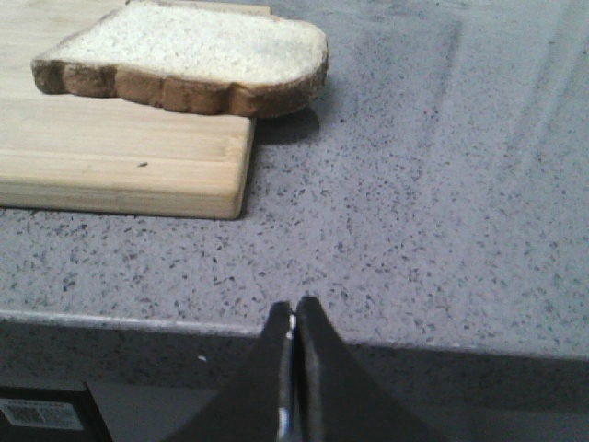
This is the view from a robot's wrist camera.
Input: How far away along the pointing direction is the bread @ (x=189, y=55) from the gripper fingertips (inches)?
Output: 6.1 inches
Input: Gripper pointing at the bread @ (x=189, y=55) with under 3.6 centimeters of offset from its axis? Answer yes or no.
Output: no
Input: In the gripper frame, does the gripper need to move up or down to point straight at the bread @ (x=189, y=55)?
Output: up
